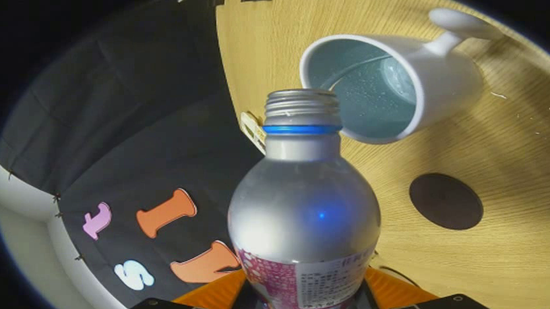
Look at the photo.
<question>What is the depth value of the uncapped bottle located at x=304, y=211 (cm)?</question>
<answer>In this image, the depth of the uncapped bottle located at x=304, y=211 is roughly 7.0 centimetres.</answer>
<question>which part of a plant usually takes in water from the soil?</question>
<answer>the roots</answer>
<question>What's the depth of point x=367, y=97 in this frame (cm)?</question>
<answer>Judging by eye, point x=367, y=97 is 11.3 centimetres from the camera.</answer>
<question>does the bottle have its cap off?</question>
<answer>yes, it's open</answer>
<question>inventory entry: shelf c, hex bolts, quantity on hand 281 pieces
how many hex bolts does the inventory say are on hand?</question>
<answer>281 pieces</answer>
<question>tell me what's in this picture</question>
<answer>an open silver bottle is held in front of a white cup with a handle over a wood-look table, with some colorful shapes on black fabric off to the left.</answer>
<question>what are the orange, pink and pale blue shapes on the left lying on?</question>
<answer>black fabric</answer>
<question>Guess how far the cup located at x=398, y=85 is from the lens. Report lengths in cm.</question>
<answer>The distance between the lens and the cup located at x=398, y=85 is 11.4 centimetres.</answer>
